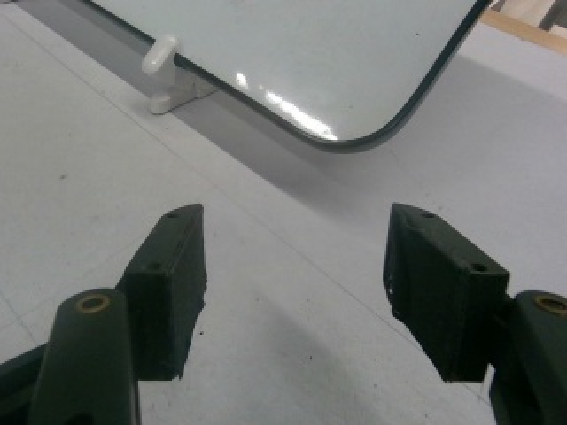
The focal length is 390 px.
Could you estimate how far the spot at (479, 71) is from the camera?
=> 11.1 in
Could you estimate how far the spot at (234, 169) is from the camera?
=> 7.4 in
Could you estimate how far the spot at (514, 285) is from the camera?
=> 6.6 in
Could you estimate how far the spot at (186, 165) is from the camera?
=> 7.3 in
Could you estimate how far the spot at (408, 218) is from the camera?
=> 3.6 in
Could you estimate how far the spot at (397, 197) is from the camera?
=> 7.5 in
